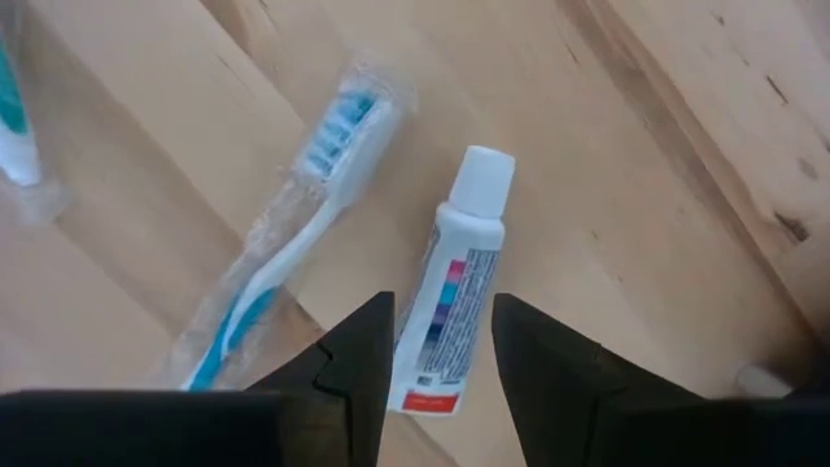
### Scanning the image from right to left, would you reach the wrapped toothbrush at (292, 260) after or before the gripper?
after

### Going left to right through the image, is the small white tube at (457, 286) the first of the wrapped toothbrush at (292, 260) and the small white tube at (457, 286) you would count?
no

